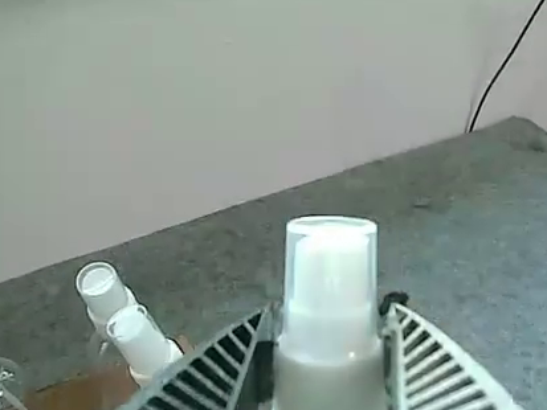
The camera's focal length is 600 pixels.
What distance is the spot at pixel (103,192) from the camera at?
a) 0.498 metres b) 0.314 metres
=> a
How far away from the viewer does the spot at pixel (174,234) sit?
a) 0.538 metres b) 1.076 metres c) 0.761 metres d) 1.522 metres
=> a
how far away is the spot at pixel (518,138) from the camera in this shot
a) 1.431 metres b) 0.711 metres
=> b
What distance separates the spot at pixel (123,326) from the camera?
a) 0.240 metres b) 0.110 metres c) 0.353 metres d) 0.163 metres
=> a
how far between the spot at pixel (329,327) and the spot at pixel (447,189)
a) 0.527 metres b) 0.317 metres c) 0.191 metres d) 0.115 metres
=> a
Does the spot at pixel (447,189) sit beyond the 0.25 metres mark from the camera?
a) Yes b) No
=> a
